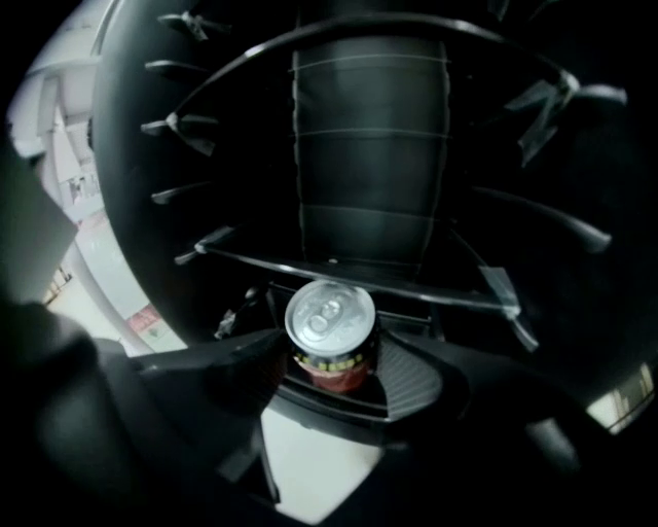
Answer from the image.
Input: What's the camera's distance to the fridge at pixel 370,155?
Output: 0.247 metres
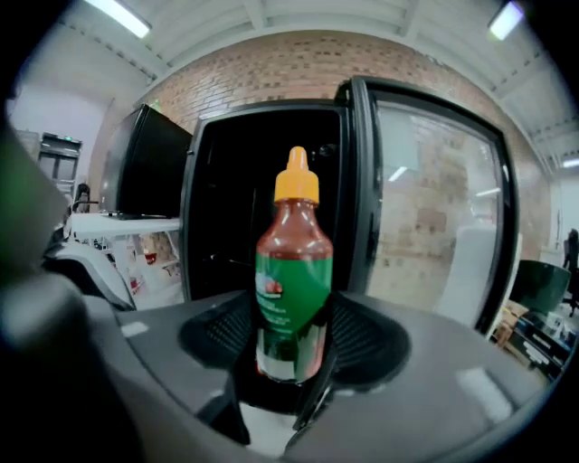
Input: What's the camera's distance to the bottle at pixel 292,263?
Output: 0.073 metres
